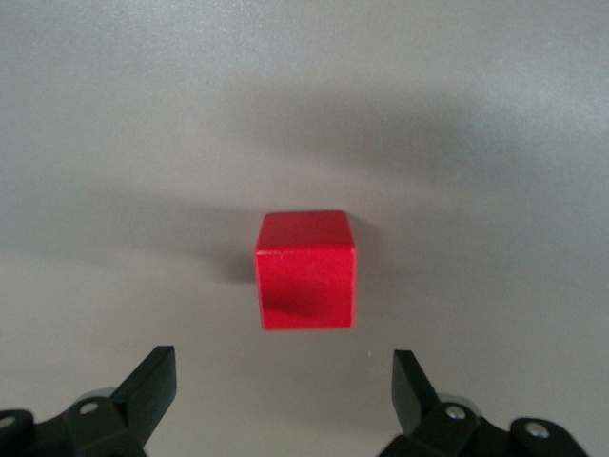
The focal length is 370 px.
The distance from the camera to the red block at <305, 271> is 0.184 m.
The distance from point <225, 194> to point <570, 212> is 0.208 m.
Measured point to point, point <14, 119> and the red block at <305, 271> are 0.180 m apart.
